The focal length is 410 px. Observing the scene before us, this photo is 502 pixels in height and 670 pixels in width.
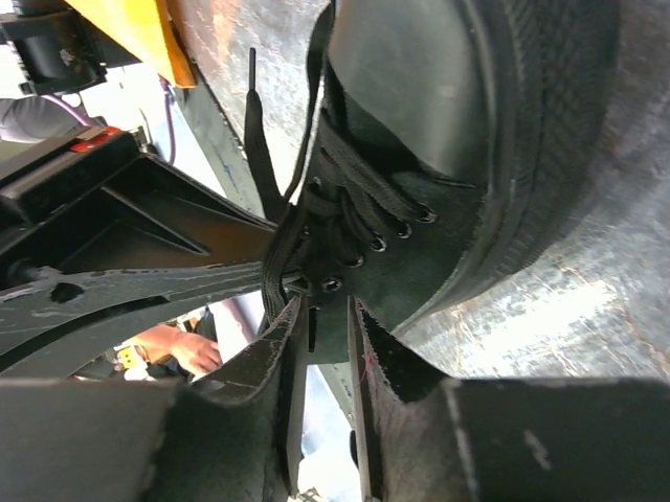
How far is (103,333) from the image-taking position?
148 millimetres

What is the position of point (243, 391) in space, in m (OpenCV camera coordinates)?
(-0.016, 0.024, 0.071)

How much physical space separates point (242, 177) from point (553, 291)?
321 mm

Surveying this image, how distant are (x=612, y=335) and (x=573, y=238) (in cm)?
3.2

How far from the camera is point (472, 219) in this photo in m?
0.11

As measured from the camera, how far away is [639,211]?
105 mm

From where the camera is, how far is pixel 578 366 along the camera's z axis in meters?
0.14

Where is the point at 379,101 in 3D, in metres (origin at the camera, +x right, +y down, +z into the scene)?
(0.012, -0.038, 0.103)

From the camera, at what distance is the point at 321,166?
14.4cm

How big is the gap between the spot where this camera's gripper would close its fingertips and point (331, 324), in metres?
0.04

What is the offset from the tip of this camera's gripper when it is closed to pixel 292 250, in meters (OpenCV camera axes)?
(-0.013, -0.021, 0.005)

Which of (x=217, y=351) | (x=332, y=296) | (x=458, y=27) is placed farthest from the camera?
(x=217, y=351)

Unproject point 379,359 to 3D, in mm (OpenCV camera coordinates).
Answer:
(10, 24, 90)

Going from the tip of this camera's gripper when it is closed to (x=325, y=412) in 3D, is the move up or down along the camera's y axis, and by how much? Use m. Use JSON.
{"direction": "down", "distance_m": 0.166}

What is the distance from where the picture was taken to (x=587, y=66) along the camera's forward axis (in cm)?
7.8

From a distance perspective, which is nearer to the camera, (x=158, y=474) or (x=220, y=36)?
(x=158, y=474)

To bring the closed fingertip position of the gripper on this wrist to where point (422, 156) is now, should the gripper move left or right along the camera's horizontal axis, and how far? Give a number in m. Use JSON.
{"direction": "right", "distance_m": 0.024}

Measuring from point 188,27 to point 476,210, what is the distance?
0.37 metres

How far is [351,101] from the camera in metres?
0.12

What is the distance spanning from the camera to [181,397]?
0.04m

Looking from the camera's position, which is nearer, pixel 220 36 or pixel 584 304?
pixel 584 304

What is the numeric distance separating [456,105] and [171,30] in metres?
0.42

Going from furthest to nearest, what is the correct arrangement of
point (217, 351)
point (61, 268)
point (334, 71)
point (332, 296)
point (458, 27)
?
1. point (217, 351)
2. point (332, 296)
3. point (61, 268)
4. point (334, 71)
5. point (458, 27)

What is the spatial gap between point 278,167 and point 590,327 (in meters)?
0.24

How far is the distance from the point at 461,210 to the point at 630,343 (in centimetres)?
6.9

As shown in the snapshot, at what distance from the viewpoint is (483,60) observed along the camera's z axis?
7.8cm

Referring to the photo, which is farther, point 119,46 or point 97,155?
point 119,46
